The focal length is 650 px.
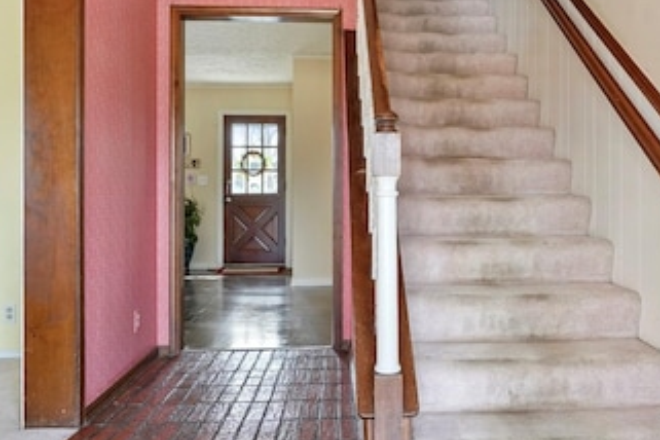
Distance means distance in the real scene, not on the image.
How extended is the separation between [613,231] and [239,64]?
595 centimetres

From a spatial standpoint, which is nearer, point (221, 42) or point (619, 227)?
point (619, 227)

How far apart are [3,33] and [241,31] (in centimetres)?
240

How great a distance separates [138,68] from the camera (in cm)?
391

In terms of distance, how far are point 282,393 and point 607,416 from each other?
1.68 m

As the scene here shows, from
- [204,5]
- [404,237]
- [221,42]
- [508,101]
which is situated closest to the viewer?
[404,237]

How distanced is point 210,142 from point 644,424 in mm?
8022

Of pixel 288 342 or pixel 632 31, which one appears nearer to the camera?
pixel 632 31

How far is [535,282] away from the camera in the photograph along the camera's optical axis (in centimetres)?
279

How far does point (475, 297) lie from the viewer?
2.58 metres

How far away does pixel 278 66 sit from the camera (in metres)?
7.94

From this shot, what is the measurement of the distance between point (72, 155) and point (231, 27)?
3550mm

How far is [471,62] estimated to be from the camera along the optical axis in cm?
404

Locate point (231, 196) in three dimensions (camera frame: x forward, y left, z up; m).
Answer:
(9.58, 1.39, 0.35)

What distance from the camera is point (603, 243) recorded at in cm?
279

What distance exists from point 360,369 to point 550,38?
2.21 meters

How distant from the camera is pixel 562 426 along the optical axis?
2162mm

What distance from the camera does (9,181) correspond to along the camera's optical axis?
441cm

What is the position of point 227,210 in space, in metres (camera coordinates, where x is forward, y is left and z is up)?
(9.56, 1.44, 0.14)

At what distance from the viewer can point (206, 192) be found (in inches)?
375

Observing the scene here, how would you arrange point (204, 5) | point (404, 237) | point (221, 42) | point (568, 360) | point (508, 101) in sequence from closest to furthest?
1. point (568, 360)
2. point (404, 237)
3. point (508, 101)
4. point (204, 5)
5. point (221, 42)

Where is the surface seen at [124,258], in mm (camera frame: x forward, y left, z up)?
(3665, 1095, -200)
